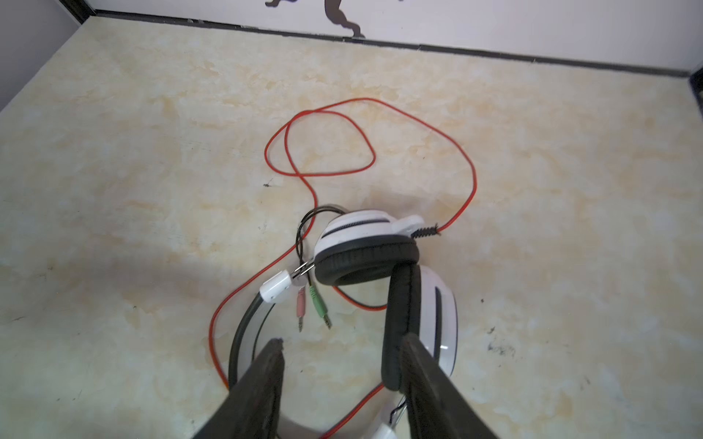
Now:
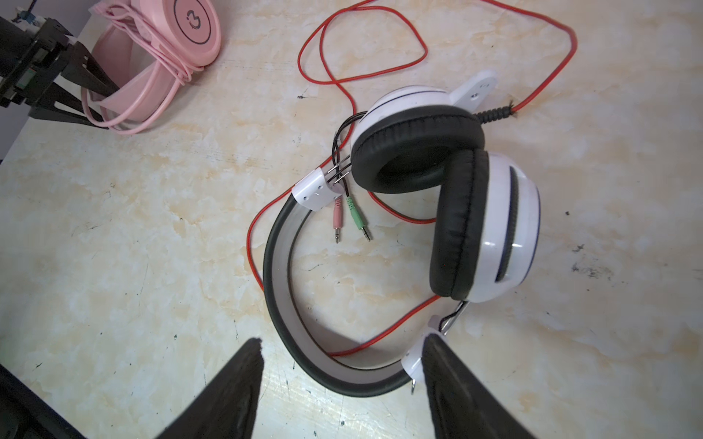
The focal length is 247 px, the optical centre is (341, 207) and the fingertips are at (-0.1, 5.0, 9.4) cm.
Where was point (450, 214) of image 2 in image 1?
[395, 320]
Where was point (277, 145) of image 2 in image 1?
[243, 231]
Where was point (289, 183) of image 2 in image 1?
[254, 269]
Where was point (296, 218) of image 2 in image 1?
[261, 312]
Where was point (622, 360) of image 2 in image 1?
[526, 425]
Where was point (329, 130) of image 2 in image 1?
[293, 220]
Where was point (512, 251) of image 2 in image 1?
[441, 352]
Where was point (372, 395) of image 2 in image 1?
out of view
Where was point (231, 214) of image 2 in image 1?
[193, 301]
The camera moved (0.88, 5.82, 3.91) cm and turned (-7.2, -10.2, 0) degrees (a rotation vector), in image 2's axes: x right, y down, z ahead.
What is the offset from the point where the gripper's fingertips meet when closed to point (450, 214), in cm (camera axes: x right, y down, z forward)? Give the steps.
Match in image 1: (395, 320)
Lens distortion: small, but non-square pixels can throw off triangulation
Estimated depth: about 13.9 cm
Right of the camera = (x - centre x) * depth / focal length = (450 - 341) * 13.9 / 247 = 6.1 cm
Down from the camera = (y - centre y) * depth / focal length = (214 - 207) * 13.9 / 247 = 0.4 cm
Offset = (right, down, depth) - fingertips = (6.1, 0.4, 13.9) - (-0.1, 5.0, 9.4) = (6.2, -4.6, 4.5) cm
Would closing now pinch that exact spot? no
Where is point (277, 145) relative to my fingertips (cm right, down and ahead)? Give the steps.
Match in image 1: (243, 231)
Lens distortion: small, but non-square pixels can throw off triangulation
Estimated depth: about 30.2 cm
Right of the camera: about -7.7 cm
Down from the camera: about -7.1 cm
Offset = (right, down, depth) - fingertips = (-7.7, -7.1, 30.2) - (-0.1, 5.0, 9.4) = (-7.6, -12.1, 20.8) cm
Would closing now pinch that exact spot? no
